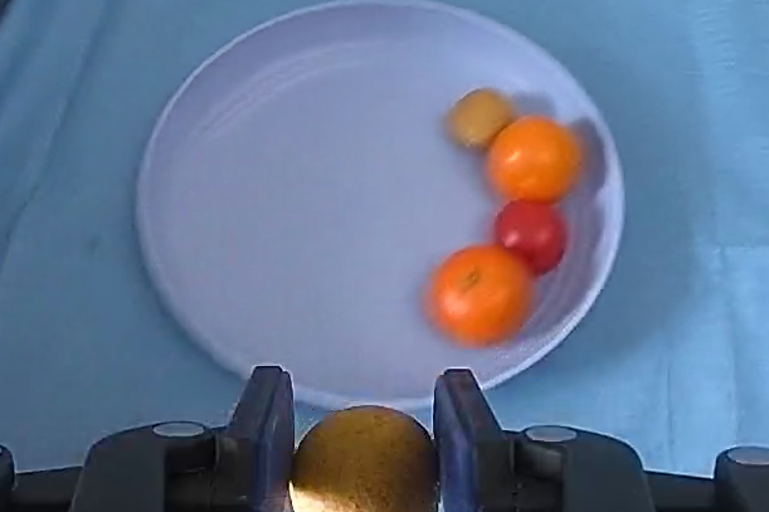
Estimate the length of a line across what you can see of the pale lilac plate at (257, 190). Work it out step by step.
Physical span: about 19.5 cm
Edges: (134, 192), (626, 214)
Span in pixels = sqrt((626 - 134)^2 + (214 - 192)^2) = 492 px
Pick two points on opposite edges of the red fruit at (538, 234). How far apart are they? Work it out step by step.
Physical span: about 3.0 cm
Edges: (503, 206), (564, 255)
Span in pixels = sqrt((564 - 503)^2 + (255 - 206)^2) = 78 px
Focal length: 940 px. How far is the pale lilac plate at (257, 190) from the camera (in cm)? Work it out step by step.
Depth = focal length * physical span / span in pixels = 940 * 19.5 / 492 = 37.3 cm
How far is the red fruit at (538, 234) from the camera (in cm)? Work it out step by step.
Depth = focal length * physical span / span in pixels = 940 * 3.0 / 78 = 36.2 cm
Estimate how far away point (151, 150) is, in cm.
37.5
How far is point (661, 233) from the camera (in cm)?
38.0
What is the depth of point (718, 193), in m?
0.39
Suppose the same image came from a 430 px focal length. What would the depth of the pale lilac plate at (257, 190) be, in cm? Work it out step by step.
Depth = focal length * physical span / span in pixels = 430 * 19.5 / 492 = 17.0 cm
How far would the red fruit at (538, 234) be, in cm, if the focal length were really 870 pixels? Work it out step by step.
Depth = focal length * physical span / span in pixels = 870 * 3.0 / 78 = 33.5 cm
